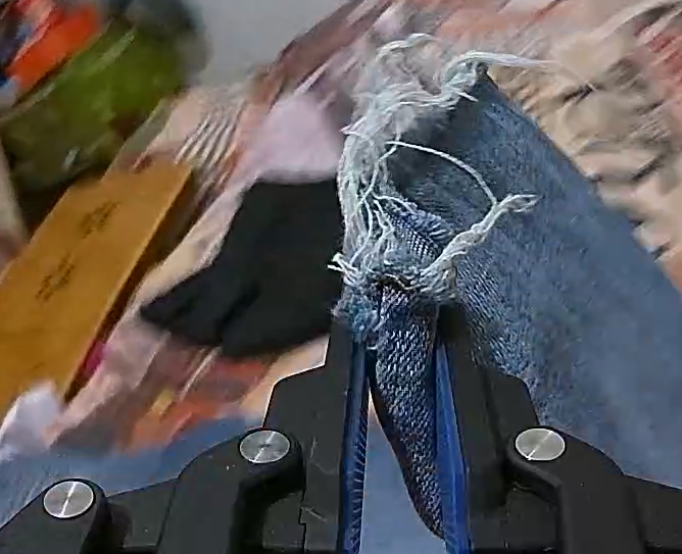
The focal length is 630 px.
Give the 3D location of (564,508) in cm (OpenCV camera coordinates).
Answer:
(2.7, 3.0, 7.1)

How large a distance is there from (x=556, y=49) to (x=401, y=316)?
600mm

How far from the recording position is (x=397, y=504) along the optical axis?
1.048 ft

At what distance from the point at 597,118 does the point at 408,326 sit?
0.491m

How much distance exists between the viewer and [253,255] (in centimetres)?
63.9

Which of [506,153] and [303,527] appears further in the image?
[506,153]

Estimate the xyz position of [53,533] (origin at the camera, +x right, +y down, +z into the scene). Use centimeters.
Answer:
(-3.6, 3.3, 6.9)

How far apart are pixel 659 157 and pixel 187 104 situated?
1.020 meters

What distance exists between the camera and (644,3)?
21.98 inches

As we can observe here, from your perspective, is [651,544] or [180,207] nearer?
[651,544]

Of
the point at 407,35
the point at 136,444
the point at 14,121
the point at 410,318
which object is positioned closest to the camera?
the point at 410,318

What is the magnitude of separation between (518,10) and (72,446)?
0.679m

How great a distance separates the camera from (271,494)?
81 mm

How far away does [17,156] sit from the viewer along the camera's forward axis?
173.1 cm

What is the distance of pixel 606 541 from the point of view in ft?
0.214

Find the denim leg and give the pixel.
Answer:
[573,312]

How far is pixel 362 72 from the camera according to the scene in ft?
2.480

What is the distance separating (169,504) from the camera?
0.076 meters
